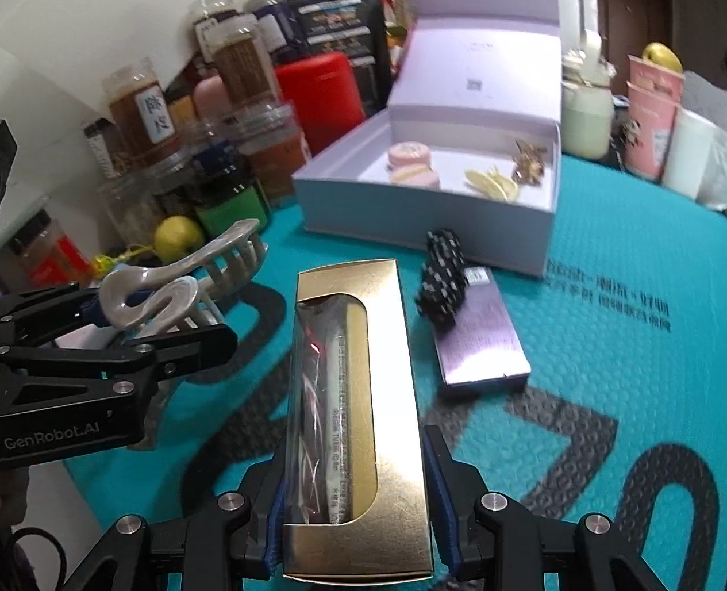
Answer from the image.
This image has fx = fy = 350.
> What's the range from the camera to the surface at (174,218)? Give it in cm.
around 32.5 cm
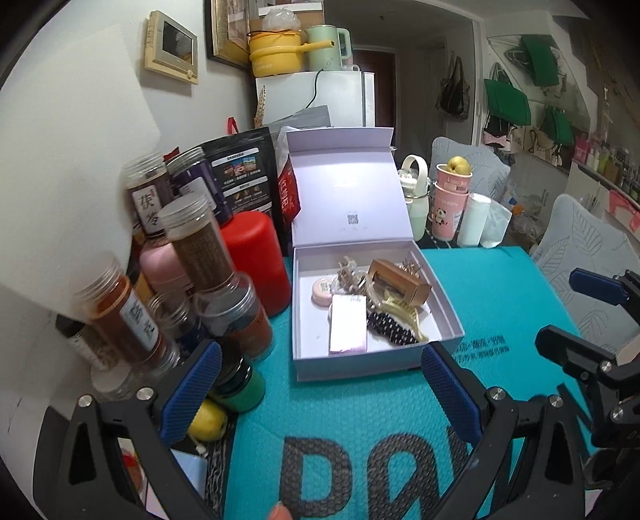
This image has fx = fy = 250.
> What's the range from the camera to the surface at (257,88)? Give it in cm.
around 80.6 cm
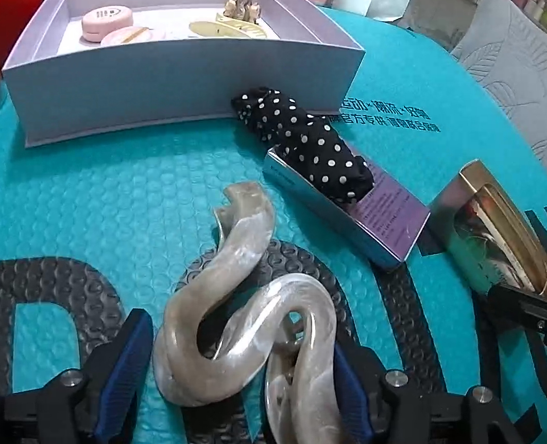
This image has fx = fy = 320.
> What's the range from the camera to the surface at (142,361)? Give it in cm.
around 9.4 cm
